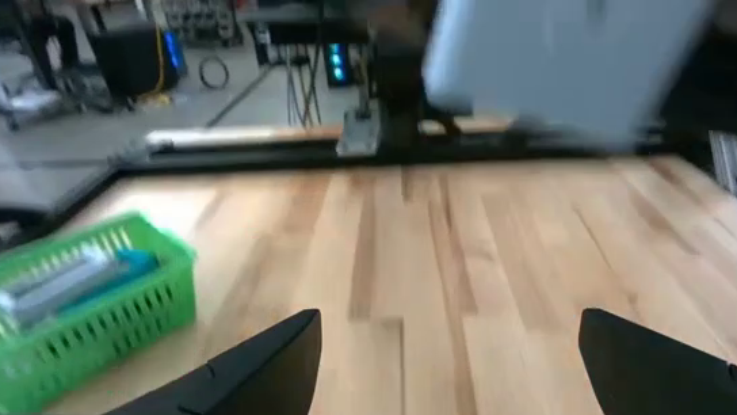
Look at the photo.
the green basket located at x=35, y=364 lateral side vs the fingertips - left
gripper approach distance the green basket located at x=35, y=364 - 0.12 m
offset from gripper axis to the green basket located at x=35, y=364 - left: 0.24 m; down: 0.10 m
